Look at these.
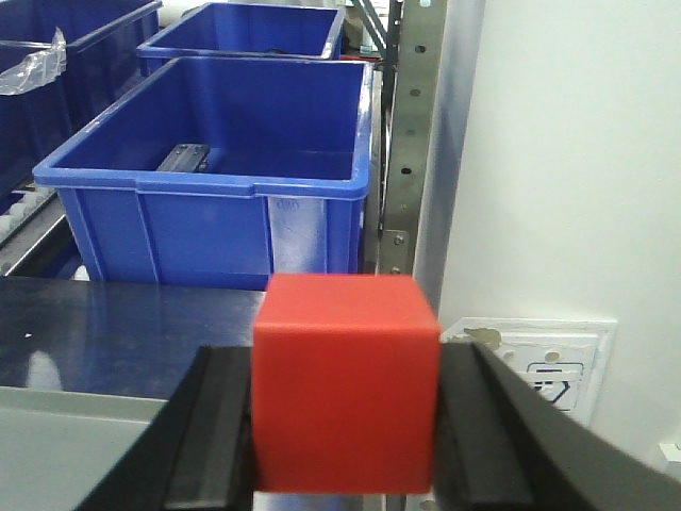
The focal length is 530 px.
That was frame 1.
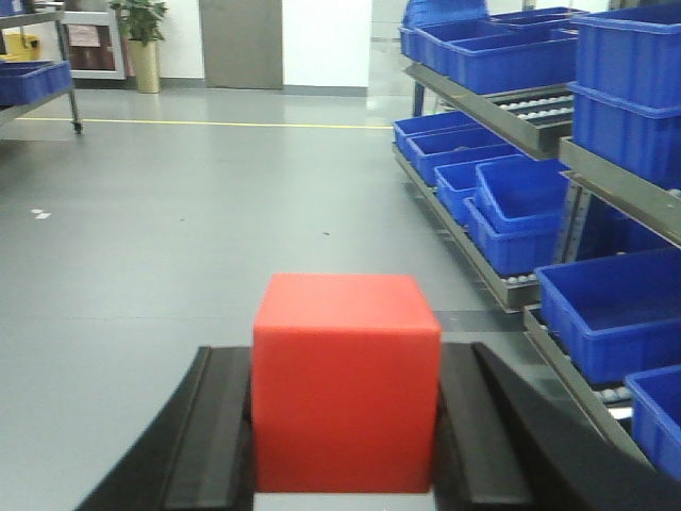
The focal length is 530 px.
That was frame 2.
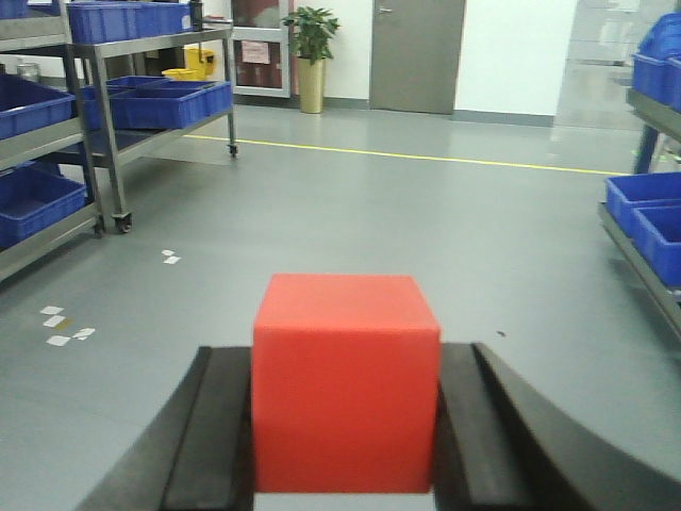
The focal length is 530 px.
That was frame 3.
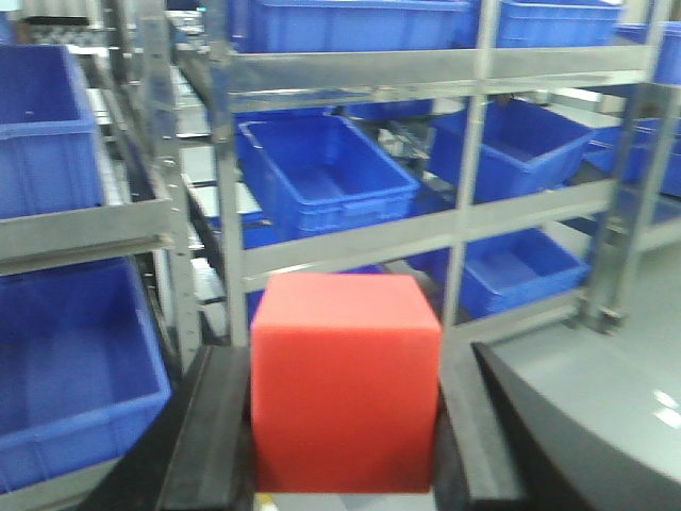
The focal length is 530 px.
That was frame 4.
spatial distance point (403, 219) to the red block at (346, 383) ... 1387 mm
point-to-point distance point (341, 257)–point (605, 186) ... 1027 mm
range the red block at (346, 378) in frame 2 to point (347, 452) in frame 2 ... 18 mm
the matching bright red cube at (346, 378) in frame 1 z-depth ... 90 mm
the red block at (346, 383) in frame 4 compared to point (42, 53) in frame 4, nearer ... the red block at (346, 383) in frame 4
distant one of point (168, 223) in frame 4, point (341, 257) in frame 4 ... point (341, 257) in frame 4
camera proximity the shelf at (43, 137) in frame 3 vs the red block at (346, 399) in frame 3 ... the red block
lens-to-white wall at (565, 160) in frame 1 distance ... 744 mm
